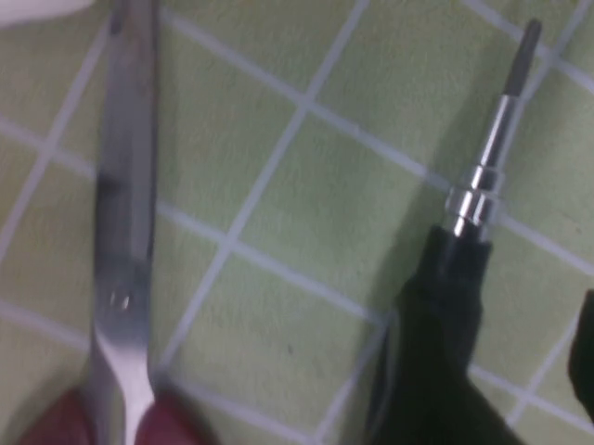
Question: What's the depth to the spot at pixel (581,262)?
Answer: Approx. 160 mm.

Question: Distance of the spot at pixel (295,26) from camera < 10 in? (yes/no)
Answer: Yes.

